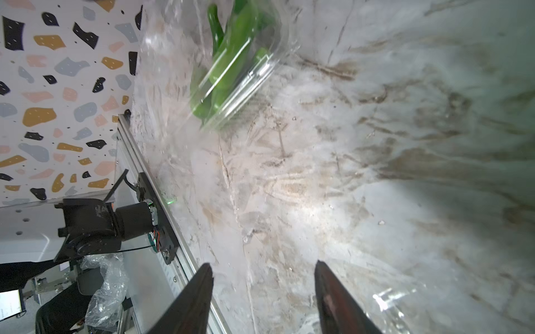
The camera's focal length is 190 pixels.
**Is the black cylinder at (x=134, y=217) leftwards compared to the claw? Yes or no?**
yes

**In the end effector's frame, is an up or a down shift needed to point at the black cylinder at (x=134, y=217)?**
It's down.

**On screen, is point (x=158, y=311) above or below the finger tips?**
In the photo, point (x=158, y=311) is below the finger tips.

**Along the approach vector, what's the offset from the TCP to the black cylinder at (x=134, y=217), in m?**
0.219 m ahead.

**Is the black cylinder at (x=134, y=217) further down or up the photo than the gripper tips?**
The black cylinder at (x=134, y=217) is further up in the photo.

